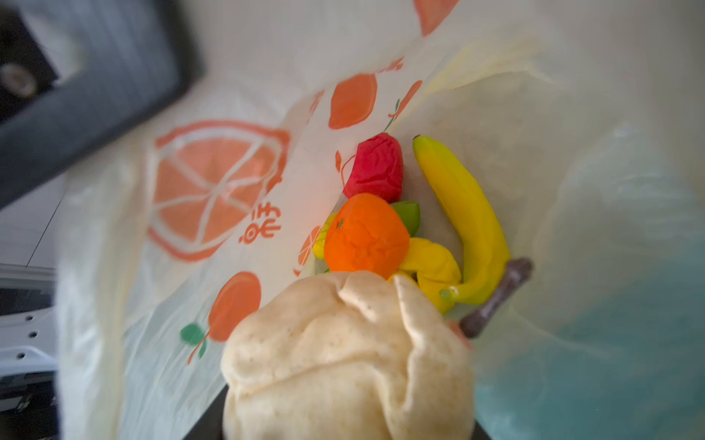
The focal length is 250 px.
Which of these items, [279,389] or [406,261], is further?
[406,261]

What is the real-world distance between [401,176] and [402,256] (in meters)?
0.086

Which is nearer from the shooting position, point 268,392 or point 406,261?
point 268,392

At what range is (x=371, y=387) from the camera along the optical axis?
0.064 m

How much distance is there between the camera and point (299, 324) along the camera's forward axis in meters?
0.076

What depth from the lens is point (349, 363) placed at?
6.8 cm

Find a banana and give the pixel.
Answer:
[469,221]

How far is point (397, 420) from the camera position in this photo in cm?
6.0

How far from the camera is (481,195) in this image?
8.08 inches

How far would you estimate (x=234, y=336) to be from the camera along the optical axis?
0.253ft

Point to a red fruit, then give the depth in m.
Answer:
(375, 168), 0.228 m

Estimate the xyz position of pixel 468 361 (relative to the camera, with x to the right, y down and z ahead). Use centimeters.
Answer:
(3.6, 3.4, 7.0)

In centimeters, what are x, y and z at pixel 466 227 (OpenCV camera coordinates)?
(10.4, -0.4, 20.6)

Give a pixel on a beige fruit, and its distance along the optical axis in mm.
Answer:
(343, 350), 70 mm

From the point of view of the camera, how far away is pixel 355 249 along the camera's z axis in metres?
0.181

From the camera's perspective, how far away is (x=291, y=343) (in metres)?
0.073

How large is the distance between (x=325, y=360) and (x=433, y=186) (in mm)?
198

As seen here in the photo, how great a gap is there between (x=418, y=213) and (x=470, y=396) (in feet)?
0.594

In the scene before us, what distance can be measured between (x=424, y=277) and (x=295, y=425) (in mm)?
149
